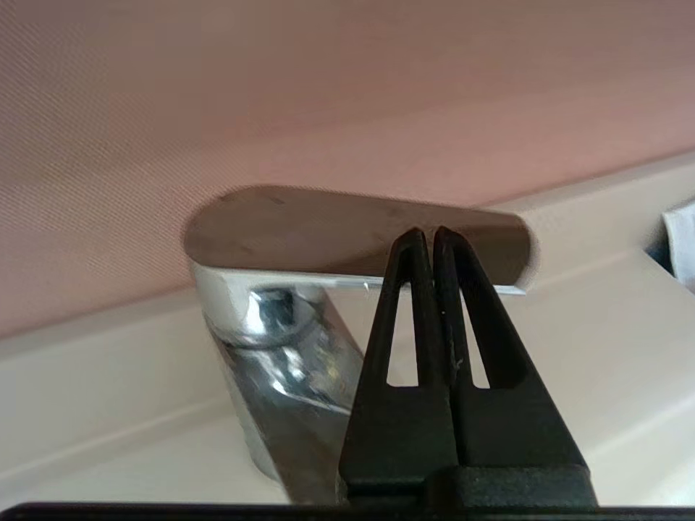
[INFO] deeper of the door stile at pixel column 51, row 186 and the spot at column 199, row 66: Not in frame.
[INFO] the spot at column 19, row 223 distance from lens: 19.8 cm.
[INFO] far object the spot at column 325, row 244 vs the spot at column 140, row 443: The spot at column 140, row 443.
